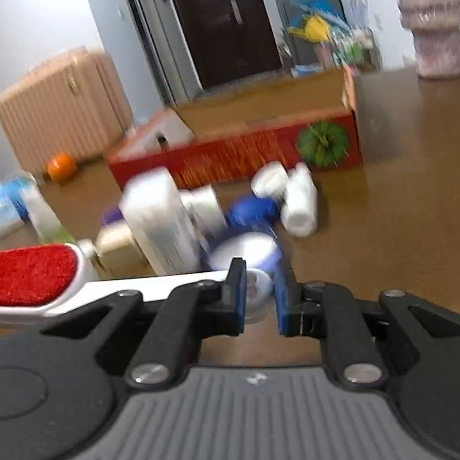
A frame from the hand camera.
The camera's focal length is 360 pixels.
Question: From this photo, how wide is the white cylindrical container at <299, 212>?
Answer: About 2.9 centimetres

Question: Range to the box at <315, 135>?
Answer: About 38.7 centimetres

